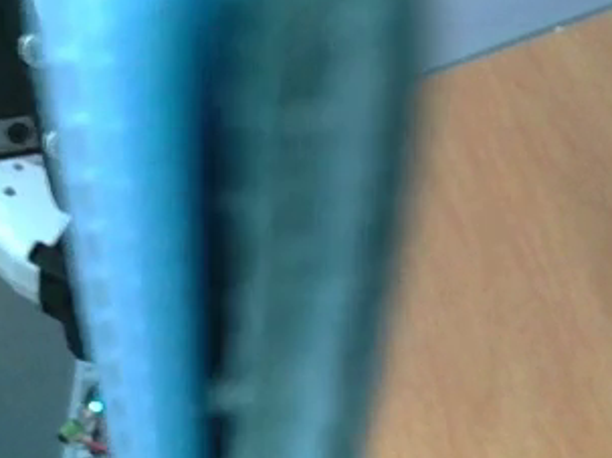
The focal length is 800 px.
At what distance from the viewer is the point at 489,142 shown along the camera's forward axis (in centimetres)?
58.8

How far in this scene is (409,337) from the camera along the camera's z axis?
49.5cm

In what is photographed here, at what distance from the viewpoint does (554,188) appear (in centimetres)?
53.9

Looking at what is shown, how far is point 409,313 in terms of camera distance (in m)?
0.51

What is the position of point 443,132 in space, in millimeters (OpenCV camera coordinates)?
(100, -71, 614)

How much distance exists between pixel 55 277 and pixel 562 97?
0.39 meters

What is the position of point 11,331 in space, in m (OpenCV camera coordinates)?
(-0.239, 0.083, 0.619)

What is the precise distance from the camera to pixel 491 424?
43.7 cm

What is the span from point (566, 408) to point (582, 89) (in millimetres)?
259

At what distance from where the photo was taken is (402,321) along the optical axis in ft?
1.66

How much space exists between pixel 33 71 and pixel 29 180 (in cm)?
27.0

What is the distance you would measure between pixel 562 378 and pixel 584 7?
0.39 metres

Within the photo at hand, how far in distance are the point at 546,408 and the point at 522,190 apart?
16.6cm

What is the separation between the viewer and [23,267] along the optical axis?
41.4 cm

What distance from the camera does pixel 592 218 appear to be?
512 millimetres

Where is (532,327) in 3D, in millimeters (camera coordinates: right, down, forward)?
(129, 58, 471)

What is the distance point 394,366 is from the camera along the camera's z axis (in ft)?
1.59

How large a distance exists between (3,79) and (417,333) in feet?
1.18
